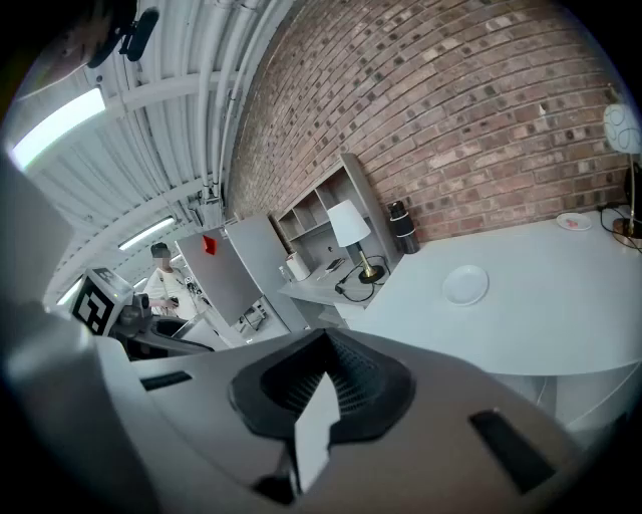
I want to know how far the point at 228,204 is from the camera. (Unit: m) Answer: About 2.90 meters.
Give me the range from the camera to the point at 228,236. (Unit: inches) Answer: Around 54 inches.
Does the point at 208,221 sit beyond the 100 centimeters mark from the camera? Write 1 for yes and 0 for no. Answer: 1
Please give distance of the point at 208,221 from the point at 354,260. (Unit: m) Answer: I'd say 4.06 meters.
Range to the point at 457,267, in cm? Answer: Approximately 42 centimeters.
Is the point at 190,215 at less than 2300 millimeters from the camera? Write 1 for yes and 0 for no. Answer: 0
